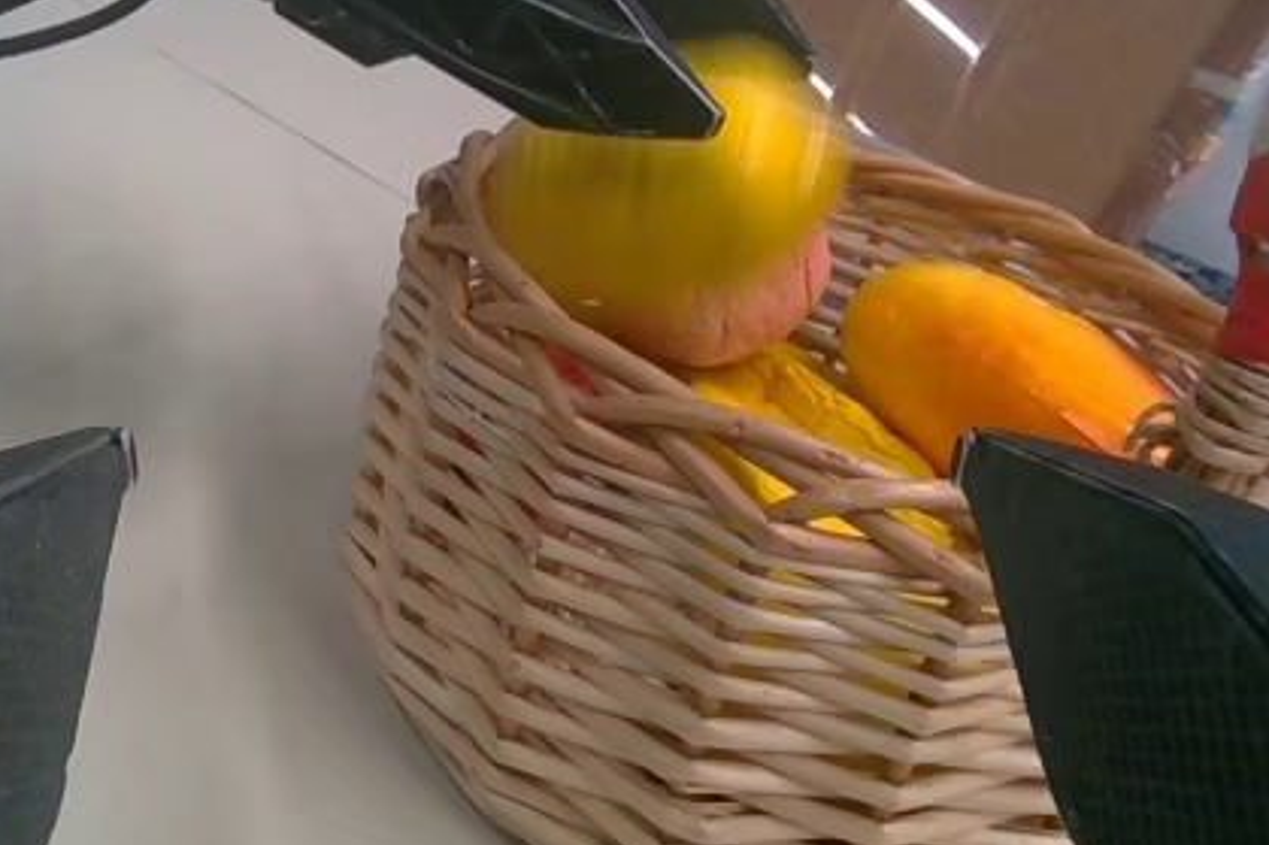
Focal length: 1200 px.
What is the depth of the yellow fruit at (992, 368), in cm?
28.5
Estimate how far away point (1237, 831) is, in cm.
6.5
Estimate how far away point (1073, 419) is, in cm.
26.0
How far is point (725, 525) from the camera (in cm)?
17.2
